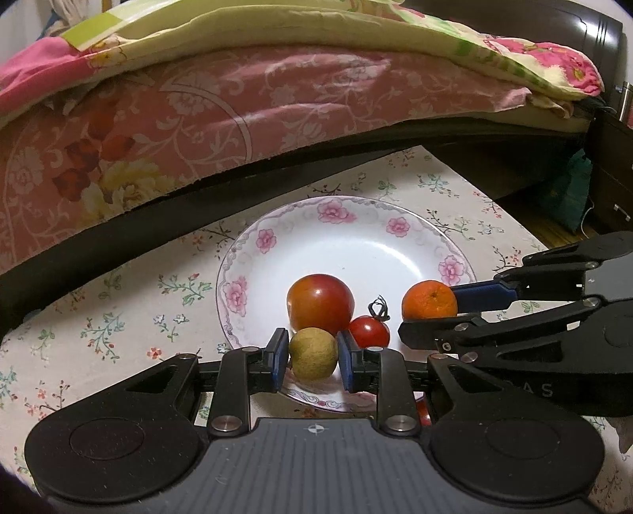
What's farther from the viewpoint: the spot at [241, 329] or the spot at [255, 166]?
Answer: The spot at [255, 166] lies farther out.
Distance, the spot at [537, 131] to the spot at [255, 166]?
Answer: I get 648 millimetres.
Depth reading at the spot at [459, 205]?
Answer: The spot at [459, 205] sits about 307 millimetres away.
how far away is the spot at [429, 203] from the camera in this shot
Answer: About 307 millimetres from the camera.
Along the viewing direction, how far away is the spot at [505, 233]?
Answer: 276 millimetres or so.
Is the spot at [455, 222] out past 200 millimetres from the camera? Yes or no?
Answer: Yes
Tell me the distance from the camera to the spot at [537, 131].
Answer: Roughly 483 millimetres.
